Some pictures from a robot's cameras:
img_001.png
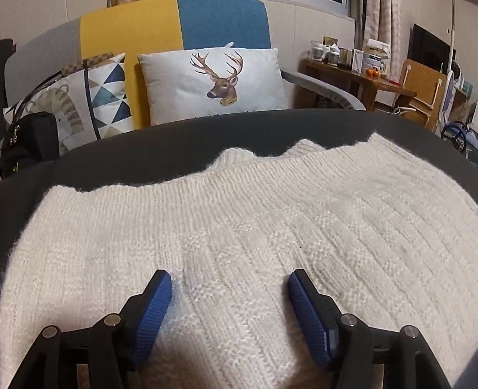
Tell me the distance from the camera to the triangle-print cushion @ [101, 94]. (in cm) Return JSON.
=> {"result_cm": 56.8}
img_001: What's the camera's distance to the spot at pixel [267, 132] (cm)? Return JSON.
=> {"result_cm": 32.4}
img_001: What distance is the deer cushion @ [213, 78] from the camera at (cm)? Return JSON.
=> {"result_cm": 68.2}
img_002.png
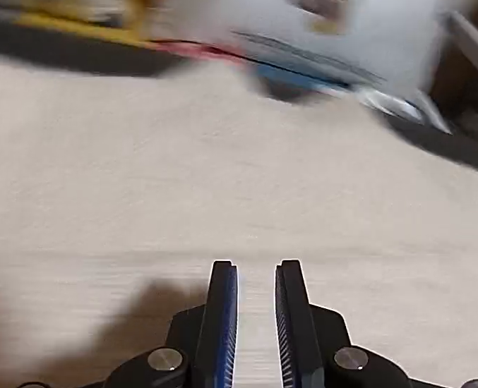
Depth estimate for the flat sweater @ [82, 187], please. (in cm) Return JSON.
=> {"result_cm": 17.3}
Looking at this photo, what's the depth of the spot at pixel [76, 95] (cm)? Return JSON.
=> {"result_cm": 20.5}
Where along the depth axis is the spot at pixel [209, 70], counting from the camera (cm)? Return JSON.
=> {"result_cm": 25.1}
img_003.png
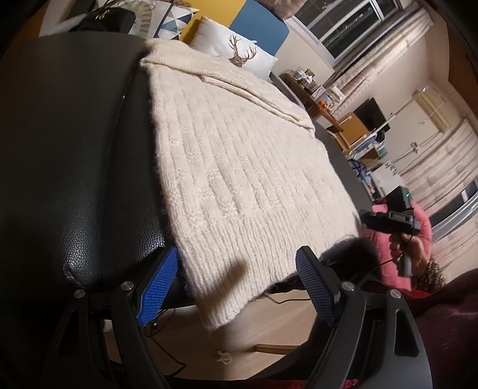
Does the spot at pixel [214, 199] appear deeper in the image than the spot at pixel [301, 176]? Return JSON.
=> {"result": false}
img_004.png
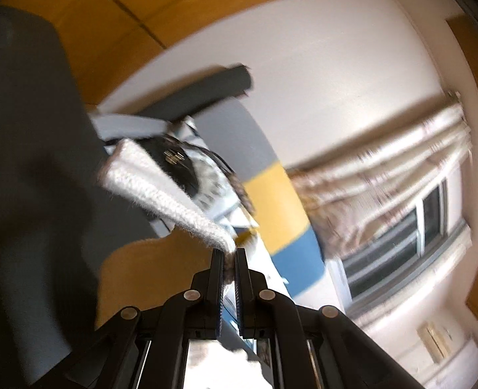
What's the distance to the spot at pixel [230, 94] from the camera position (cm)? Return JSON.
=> {"result_cm": 89.6}
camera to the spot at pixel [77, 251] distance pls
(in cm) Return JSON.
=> {"result_cm": 18.5}
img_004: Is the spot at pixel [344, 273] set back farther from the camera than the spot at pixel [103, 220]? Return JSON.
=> {"result": true}
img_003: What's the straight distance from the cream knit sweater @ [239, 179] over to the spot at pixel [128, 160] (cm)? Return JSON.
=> {"result_cm": 10.5}
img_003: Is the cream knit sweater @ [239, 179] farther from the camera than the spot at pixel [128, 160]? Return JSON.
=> {"result": true}
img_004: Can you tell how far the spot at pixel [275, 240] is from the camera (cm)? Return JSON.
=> {"result_cm": 96.4}
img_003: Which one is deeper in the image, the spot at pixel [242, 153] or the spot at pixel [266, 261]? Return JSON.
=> {"result": "spot at pixel [242, 153]"}
